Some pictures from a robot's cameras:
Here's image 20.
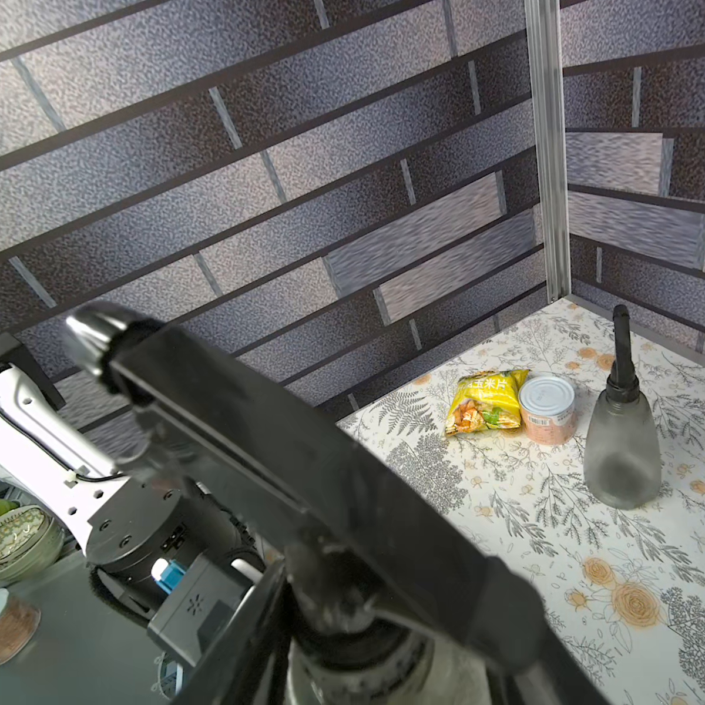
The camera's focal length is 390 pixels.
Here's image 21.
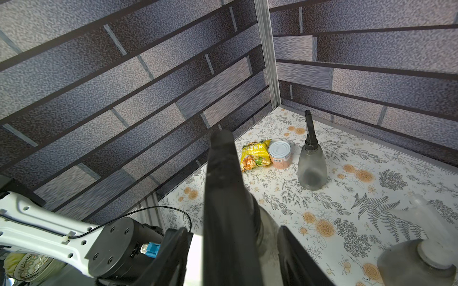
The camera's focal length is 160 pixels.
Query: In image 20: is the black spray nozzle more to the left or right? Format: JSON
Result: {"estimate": "right"}
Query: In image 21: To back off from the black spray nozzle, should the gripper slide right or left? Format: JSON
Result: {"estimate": "left"}
